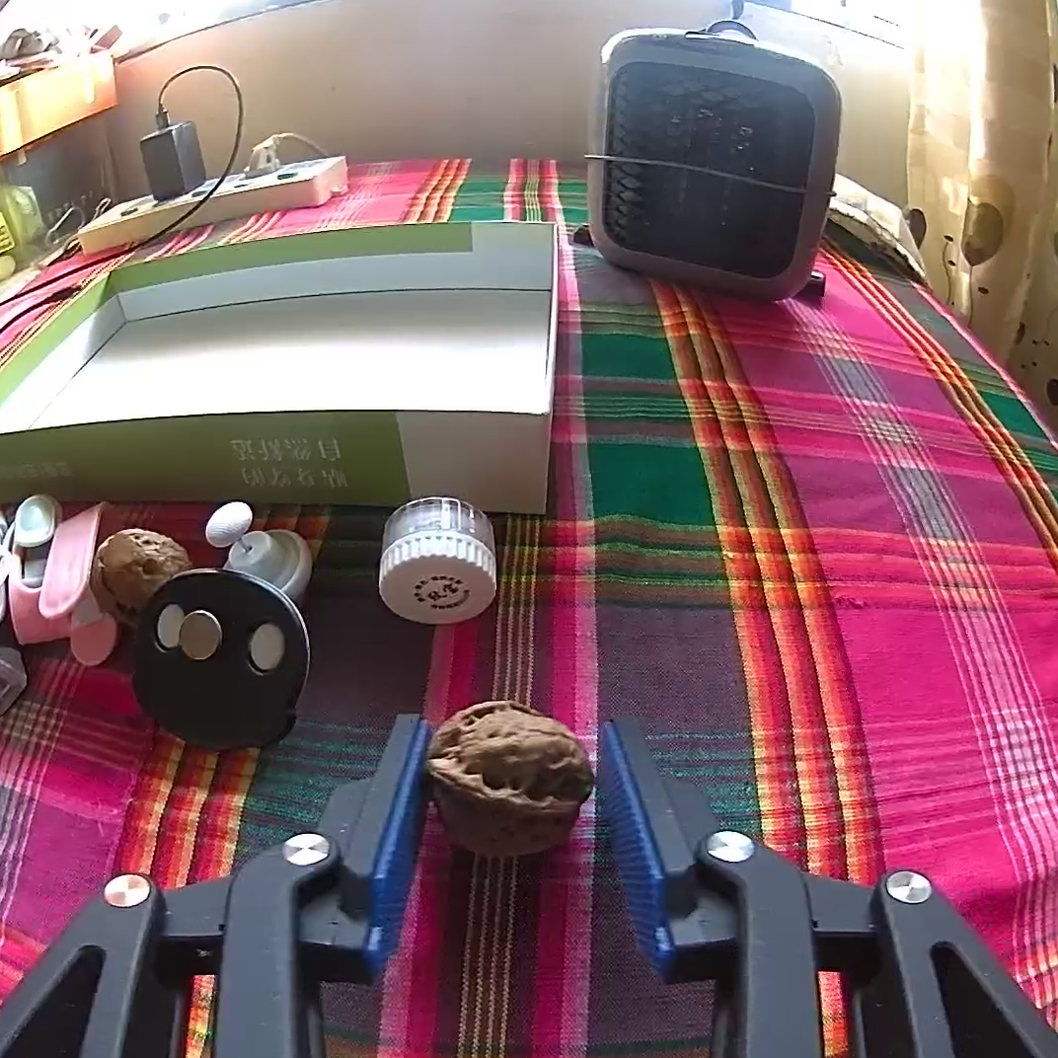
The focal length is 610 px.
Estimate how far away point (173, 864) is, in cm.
10.8
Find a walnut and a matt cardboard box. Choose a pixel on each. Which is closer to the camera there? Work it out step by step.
Walnut: at (511, 775), depth ~ 10.2 cm
Matt cardboard box: at (374, 365), depth ~ 21.9 cm
Depths: 10.2 < 21.9
Closer: walnut
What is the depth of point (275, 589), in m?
0.127
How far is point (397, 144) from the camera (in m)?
0.501
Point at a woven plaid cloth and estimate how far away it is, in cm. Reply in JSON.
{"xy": [812, 548], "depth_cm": 16.2}
